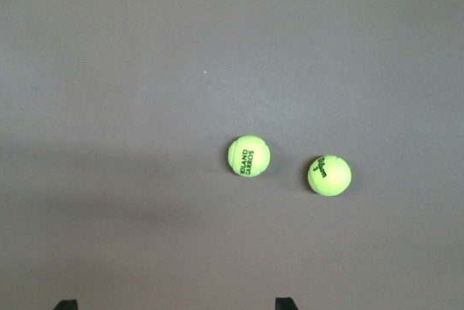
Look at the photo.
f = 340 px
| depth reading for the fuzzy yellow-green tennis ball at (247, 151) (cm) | 52.6 |
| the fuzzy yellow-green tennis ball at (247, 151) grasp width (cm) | 6.6 |
